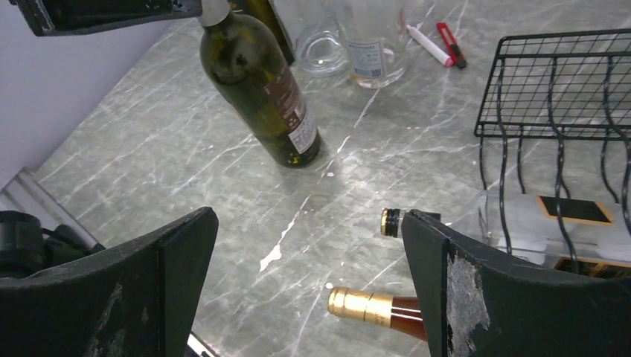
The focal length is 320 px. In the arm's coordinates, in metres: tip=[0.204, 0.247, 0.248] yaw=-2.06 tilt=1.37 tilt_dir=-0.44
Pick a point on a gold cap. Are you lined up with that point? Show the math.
Gold cap: at (360, 305)
Where the gripper would land, going straight down: (371, 293)
Offset right in the image ≈ -0.005 m
Offset up in the image ≈ -0.018 m
Image right, in the arm's axes = (cos(yaw), sin(yaw)) = (cos(-2.06), sin(-2.06)) = (-0.470, -0.883)
Image up, in the arm's axes = (-sin(yaw), cos(yaw)) = (0.883, -0.470)
Move = offset right × image right + offset up × image up = -0.005 × (-0.470, -0.883) + (-0.018) × (0.883, -0.470) = (-0.014, 0.013) m
New position = tip + move = (0.204, 0.247) + (-0.014, 0.013) = (0.190, 0.260) m
Length of the move = √((-0.014)² + 0.013²) = 0.019 m
Lined up (within 0.02 m)? 0.019 < 0.02, so yes
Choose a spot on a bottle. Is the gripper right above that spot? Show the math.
Bottle: at (244, 65)
Where the gripper would land, going straight down: (371, 293)
Offset right in the image ≈ -0.078 m
Offset up in the image ≈ 0.169 m
Image right, in the arm's axes = (cos(yaw), sin(yaw)) = (cos(-2.06), sin(-2.06)) = (-0.470, -0.883)
Image up, in the arm's axes = (-sin(yaw), cos(yaw)) = (0.883, -0.470)
Move = offset right × image right + offset up × image up = -0.078 × (-0.470, -0.883) + 0.169 × (0.883, -0.470) = (0.186, -0.011) m
New position = tip + move = (0.204, 0.247) + (0.186, -0.011) = (0.390, 0.236) m
Length of the move = √(0.186² + (-0.011)²) = 0.186 m
Lined up (within 0.02 m)? 0.186 ≥ 0.02, so no
